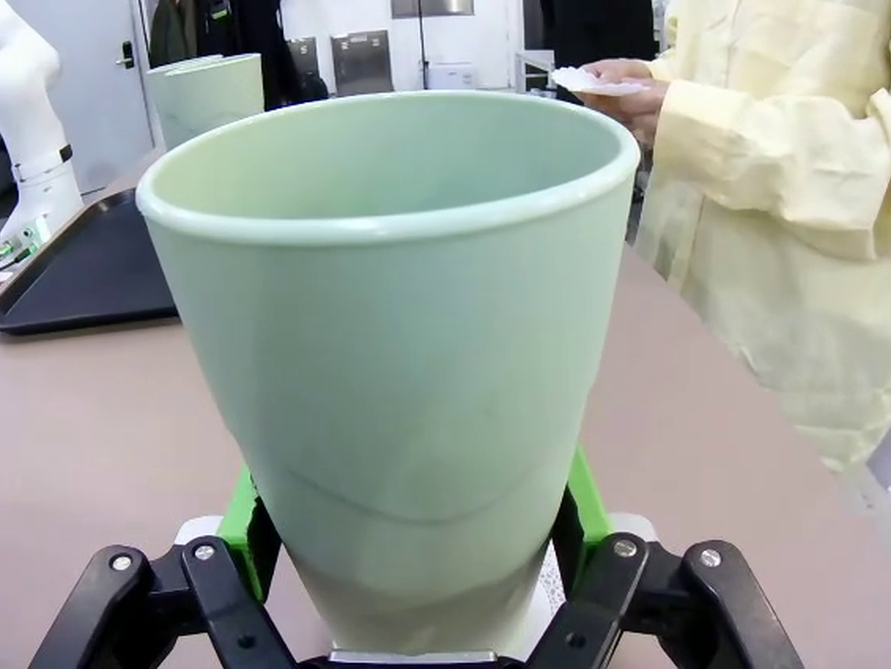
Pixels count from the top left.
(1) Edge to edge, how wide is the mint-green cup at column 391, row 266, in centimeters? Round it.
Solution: About 6 cm.
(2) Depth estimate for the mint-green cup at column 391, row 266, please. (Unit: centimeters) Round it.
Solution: Around 6 cm.
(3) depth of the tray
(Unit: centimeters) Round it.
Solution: The tray sits about 47 cm away.
